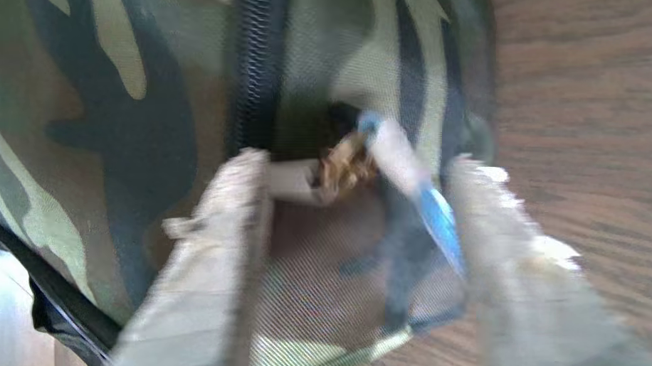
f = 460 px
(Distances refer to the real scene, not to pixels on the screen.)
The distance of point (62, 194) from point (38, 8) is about 9cm.
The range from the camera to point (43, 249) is 24cm.
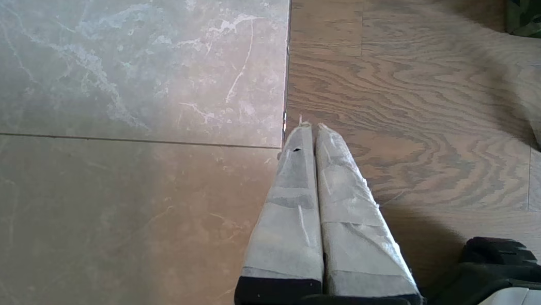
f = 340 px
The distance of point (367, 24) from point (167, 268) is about 56cm.
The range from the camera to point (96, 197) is 60cm.
